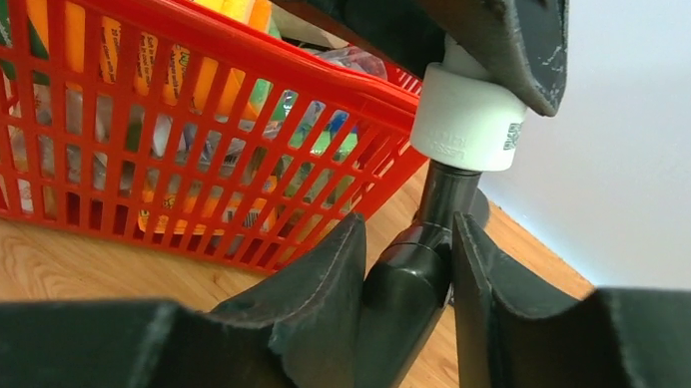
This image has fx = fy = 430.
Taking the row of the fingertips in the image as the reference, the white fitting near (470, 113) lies above it.
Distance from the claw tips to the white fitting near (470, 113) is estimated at 4.7 centimetres.
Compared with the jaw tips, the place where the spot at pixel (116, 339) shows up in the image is lower.
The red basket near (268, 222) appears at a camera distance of 33.9 centimetres.
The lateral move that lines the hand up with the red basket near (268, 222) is 10.4 centimetres to the left.
